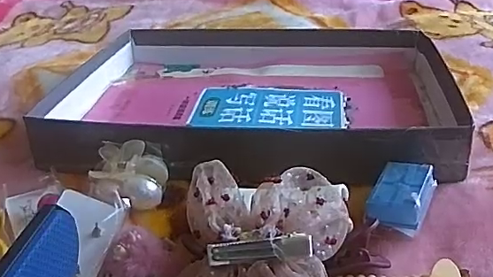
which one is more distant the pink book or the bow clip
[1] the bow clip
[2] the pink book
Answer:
2
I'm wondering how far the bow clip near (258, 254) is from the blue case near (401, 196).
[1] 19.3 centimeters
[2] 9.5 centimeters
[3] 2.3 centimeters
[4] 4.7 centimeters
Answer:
2
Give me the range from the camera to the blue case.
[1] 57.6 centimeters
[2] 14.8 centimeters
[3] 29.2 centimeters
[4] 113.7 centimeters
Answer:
3
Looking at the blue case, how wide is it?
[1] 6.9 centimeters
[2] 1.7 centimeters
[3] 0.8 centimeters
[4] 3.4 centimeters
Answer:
4
